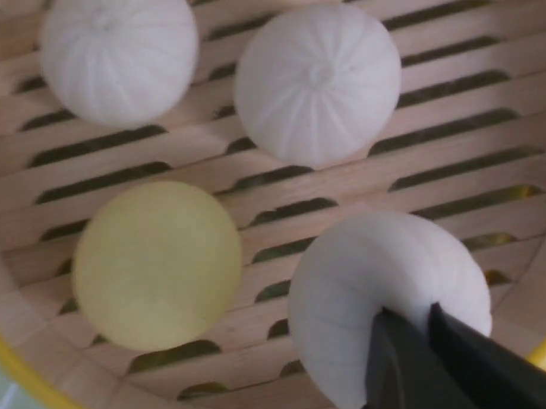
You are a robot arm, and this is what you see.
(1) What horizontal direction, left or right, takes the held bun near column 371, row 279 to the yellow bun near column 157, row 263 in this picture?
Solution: Left.
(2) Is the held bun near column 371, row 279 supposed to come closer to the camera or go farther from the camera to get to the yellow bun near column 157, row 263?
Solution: Farther.
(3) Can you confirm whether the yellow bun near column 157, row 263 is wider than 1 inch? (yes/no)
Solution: Yes.
